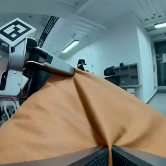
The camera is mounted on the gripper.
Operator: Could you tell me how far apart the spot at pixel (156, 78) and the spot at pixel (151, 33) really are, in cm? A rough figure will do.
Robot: Approx. 214 centimeters
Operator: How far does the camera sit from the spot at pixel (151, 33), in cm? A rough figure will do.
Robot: Approx. 282 centimeters
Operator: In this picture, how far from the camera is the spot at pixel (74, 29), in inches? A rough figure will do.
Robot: Approx. 121 inches
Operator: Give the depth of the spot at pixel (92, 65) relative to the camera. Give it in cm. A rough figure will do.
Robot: Approx. 354 centimeters
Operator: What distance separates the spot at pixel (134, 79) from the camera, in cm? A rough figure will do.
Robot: Approx. 210 centimeters
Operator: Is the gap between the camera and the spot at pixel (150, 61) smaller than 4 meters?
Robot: Yes
